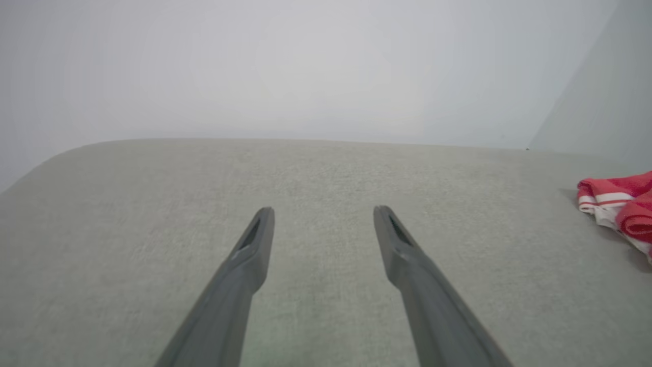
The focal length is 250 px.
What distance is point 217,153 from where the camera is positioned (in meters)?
0.322

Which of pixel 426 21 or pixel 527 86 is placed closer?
pixel 426 21

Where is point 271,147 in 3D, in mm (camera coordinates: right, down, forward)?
(-71, -37, 341)

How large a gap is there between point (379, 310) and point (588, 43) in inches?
31.60

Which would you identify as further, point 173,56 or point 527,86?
point 527,86

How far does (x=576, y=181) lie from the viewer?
1.027ft

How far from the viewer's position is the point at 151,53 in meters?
0.404

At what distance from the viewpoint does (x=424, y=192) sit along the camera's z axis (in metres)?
0.270

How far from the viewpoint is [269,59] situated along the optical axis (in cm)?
44.4

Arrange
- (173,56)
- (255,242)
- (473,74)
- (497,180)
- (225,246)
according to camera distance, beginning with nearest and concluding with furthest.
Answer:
(255,242) < (225,246) < (497,180) < (173,56) < (473,74)

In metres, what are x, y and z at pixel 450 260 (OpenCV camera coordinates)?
(0.104, 0.071, 0.201)

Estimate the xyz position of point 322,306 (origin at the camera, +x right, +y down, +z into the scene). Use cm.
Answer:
(-0.1, 8.9, 16.5)

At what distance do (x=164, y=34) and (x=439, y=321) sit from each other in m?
0.509

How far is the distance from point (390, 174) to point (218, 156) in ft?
0.701

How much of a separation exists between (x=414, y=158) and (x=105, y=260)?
0.334 metres

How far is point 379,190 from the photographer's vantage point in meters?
0.268

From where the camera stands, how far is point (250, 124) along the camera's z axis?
1.631ft

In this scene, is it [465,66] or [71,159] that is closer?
[71,159]

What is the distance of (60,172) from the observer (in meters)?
0.282

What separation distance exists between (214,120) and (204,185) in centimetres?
26.1

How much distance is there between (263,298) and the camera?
16.6cm

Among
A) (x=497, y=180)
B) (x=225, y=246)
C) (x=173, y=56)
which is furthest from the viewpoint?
(x=173, y=56)

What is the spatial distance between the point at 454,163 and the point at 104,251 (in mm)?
378
